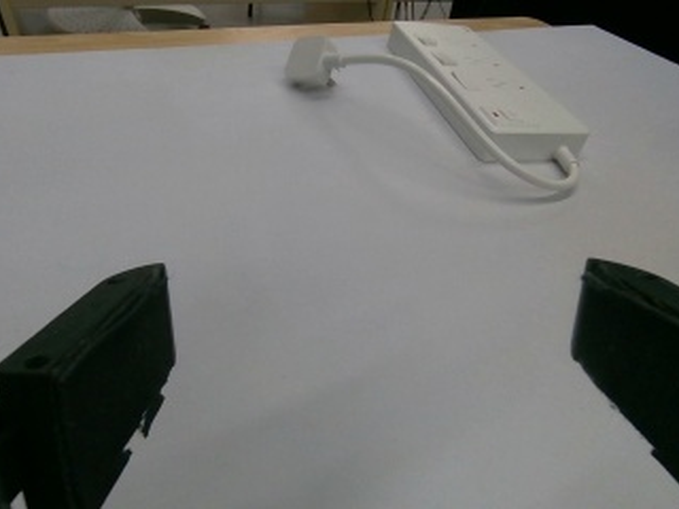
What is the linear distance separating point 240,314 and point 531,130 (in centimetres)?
24.7

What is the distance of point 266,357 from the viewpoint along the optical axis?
194mm

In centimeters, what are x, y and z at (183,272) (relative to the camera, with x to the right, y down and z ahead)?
(-7.6, 0.9, 22.1)

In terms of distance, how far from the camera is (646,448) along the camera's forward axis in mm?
190

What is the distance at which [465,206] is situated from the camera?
0.293m

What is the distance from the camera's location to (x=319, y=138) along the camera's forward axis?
32.6 cm

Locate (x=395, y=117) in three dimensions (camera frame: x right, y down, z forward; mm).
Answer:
(44, -108, 366)

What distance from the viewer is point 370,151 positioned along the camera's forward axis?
323 mm

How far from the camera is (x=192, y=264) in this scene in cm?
22.5

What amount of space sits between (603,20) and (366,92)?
0.849 m

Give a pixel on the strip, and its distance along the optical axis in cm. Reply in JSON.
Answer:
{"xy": [491, 90], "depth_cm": 36.9}

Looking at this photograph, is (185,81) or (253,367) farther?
(185,81)

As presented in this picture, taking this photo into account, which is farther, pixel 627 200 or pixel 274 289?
pixel 627 200

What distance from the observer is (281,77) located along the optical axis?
39.0 centimetres

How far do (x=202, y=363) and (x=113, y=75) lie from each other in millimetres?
278

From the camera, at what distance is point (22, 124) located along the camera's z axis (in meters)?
0.290

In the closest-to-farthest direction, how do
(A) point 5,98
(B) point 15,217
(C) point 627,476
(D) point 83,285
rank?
(C) point 627,476 < (D) point 83,285 < (B) point 15,217 < (A) point 5,98

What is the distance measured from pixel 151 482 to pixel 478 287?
173mm
